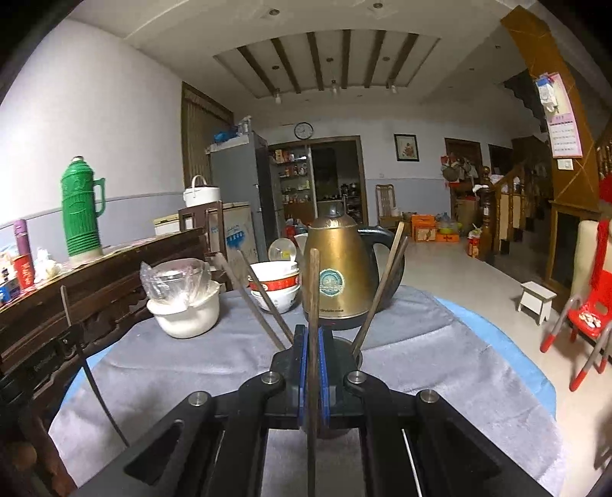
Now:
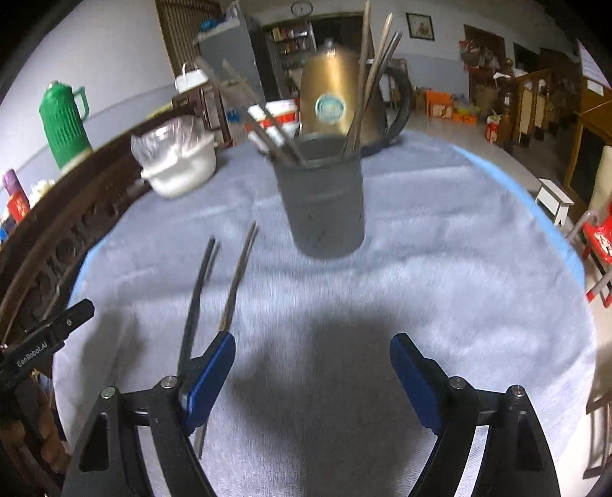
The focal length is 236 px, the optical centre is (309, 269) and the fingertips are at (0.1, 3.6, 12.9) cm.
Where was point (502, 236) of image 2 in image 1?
[480, 393]
